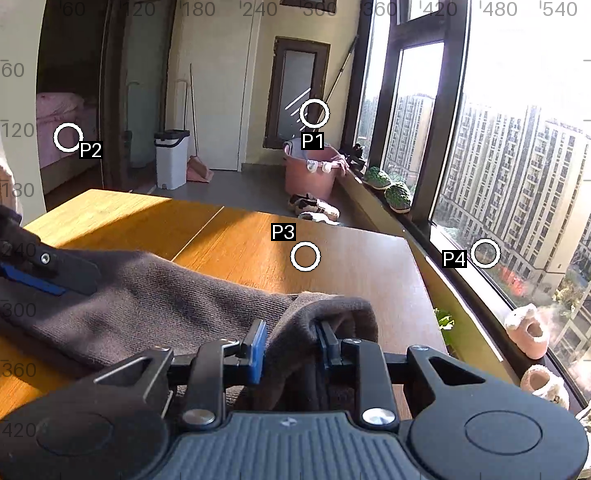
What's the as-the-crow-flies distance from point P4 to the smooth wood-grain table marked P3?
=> ~0.90 m
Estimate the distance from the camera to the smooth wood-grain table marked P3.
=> ~0.34 m
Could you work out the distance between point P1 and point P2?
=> ~1.96 m
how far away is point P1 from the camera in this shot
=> ~2.42 m
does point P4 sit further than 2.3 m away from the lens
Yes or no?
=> no
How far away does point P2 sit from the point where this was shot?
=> ~1.68 m
